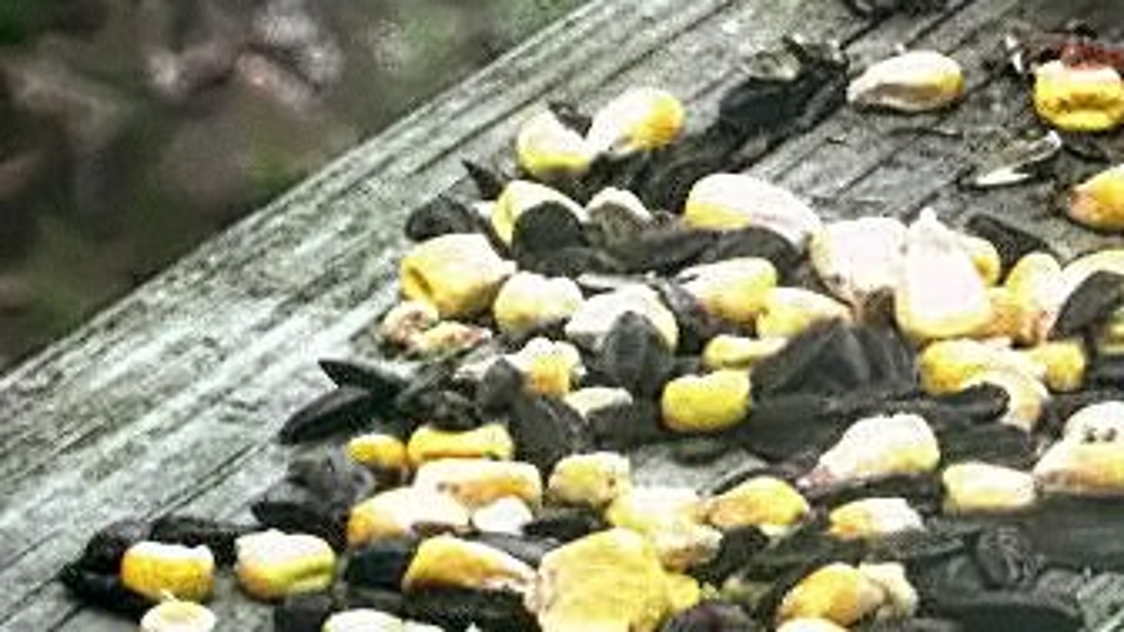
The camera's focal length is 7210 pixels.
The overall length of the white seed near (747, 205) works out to 0.01 meters.
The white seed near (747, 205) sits 0.65 meters from the camera.
